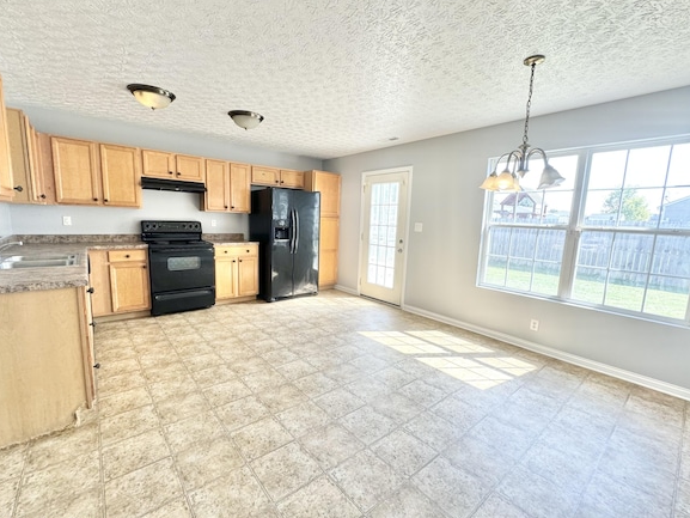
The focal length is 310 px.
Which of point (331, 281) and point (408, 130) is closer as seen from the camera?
point (408, 130)

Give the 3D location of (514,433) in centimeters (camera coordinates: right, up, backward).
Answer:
(111, -114, -200)

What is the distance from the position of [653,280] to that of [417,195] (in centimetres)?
262

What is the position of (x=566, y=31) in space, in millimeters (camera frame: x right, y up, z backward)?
(1274, 1305, -1805)

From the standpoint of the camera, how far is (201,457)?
1720mm

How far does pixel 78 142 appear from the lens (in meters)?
3.58

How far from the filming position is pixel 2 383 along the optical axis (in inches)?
69.0

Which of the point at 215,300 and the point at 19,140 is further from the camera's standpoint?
the point at 215,300

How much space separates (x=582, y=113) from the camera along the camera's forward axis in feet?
9.55

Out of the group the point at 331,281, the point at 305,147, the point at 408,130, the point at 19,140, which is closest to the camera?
the point at 19,140

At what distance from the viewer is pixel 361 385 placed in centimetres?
250

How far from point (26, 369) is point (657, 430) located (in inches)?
158

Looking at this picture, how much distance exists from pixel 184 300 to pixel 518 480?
13.2ft

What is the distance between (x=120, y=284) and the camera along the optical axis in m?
3.77

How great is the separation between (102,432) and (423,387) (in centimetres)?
223

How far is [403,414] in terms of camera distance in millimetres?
2155

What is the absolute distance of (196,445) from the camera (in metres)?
1.81

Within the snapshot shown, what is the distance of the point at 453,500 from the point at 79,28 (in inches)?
134

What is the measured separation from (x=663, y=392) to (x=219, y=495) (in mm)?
3419

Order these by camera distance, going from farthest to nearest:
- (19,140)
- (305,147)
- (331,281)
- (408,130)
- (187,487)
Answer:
1. (331,281)
2. (305,147)
3. (408,130)
4. (19,140)
5. (187,487)

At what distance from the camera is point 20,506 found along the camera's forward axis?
1402 millimetres

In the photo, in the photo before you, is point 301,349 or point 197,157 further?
point 197,157

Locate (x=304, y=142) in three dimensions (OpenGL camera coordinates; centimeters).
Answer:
(-60, 171, -462)
